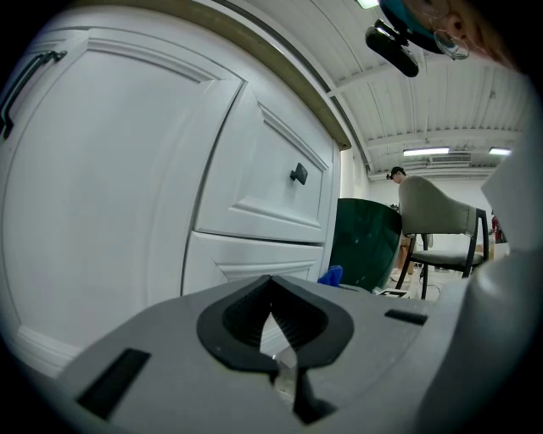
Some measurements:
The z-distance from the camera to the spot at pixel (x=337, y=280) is 0.279 m.
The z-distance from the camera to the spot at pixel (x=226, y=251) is 0.138 m.
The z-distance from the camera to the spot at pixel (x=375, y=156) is 2.884 m.
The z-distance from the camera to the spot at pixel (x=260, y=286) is 0.089 m.
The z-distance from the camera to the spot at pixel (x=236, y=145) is 0.139 m.
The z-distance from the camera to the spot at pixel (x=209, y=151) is 0.120 m.
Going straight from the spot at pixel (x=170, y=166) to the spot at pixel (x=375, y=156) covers 4.521 m.
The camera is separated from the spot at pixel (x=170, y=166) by 0.097 m.
